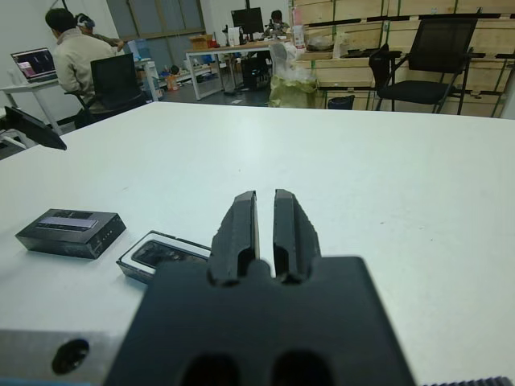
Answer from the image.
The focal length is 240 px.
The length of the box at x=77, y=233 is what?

Approximately 4.7 inches

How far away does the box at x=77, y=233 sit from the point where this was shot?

Approximately 10.7 inches

